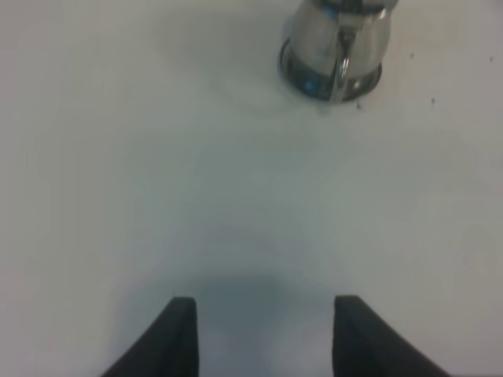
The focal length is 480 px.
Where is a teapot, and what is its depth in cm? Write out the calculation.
Position in the image: (336, 44)
Edges: (288, 34), (384, 56)
Size in the image = √((384 - 288)² + (56 - 34)²) = 98 px
Real size ≈ 8.2 cm
Distance = focal length · real size / size in the image = 480 · 8.2 / 98 = 40.2 cm
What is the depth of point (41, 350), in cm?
32.1
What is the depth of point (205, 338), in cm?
32.9
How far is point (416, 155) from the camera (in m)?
0.40
